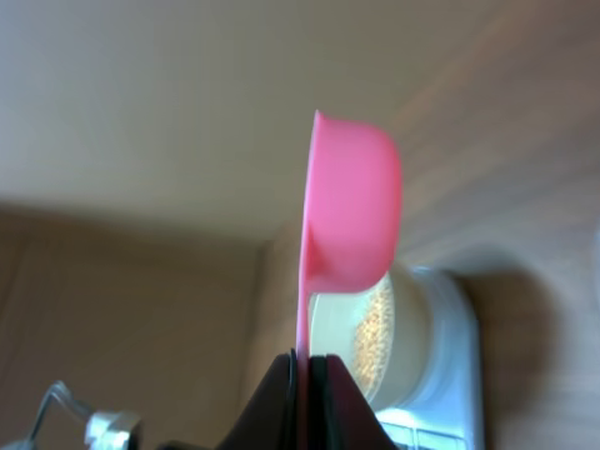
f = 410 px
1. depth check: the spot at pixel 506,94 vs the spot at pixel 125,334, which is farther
the spot at pixel 125,334
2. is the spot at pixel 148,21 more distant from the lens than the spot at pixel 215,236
nope
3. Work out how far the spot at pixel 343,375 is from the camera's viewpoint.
7.9 centimetres
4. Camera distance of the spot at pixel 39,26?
52.4 centimetres
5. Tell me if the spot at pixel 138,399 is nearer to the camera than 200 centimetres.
yep
